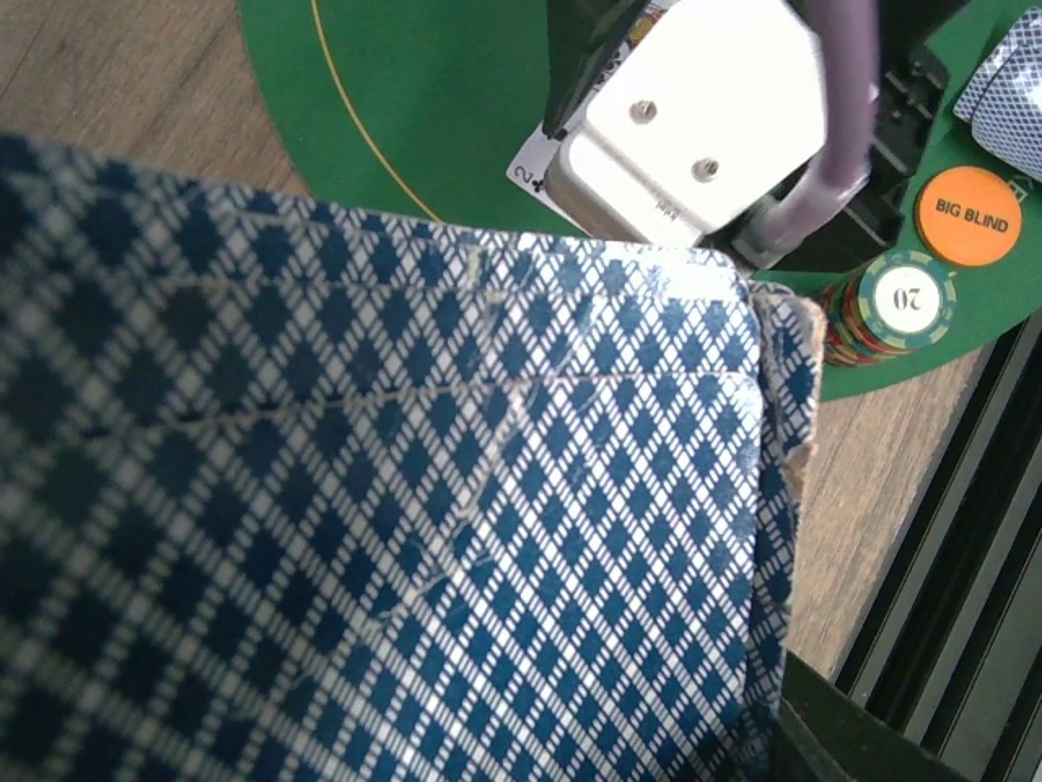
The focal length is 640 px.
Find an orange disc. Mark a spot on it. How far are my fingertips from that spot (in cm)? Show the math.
Where the fingertips would meet: at (531, 629), depth ≈ 9.5 cm
Orange disc: at (967, 210), depth ≈ 29.7 cm
Forward = object depth - fingertip depth = 29.7 - 9.5 = 20.2 cm
Right of the fingertips ≈ 20.7 cm
Down from the fingertips ≈ -12.2 cm
Total distance = sqrt(forward^2 + right^2 + down^2) = sqrt(20.2^2 + 20.7^2 + (-12.2)^2) = 31.4 cm
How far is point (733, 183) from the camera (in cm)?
14.8
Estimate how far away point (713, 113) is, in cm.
14.7
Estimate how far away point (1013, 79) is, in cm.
29.7
